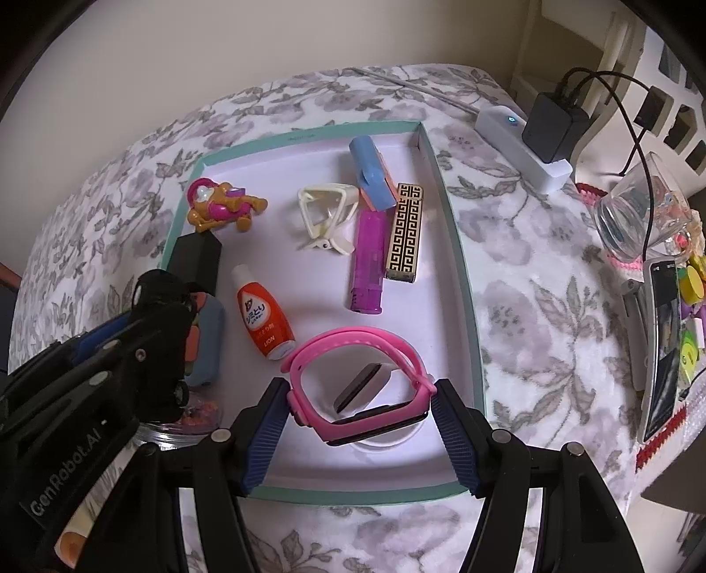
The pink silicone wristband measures 2.3 inches across.
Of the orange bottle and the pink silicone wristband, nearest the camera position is the pink silicone wristband.
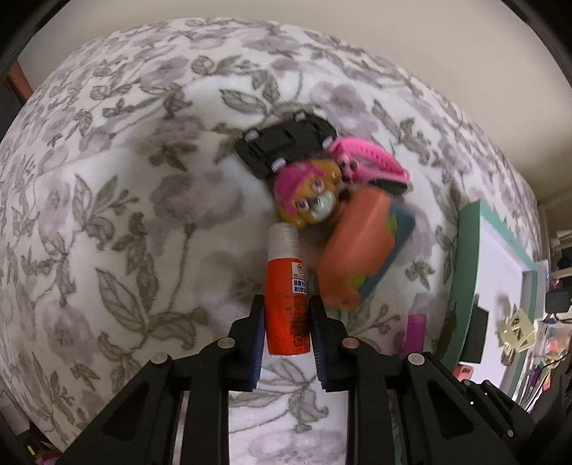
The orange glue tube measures 0.8 inches across.
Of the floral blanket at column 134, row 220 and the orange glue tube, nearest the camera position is the orange glue tube.
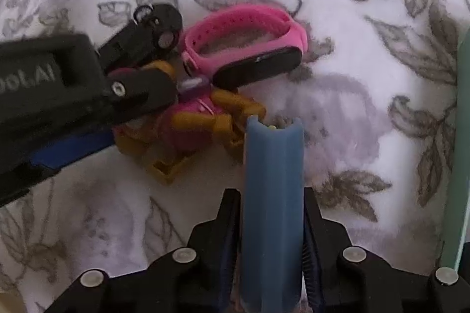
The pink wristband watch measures 2.4 inches across.
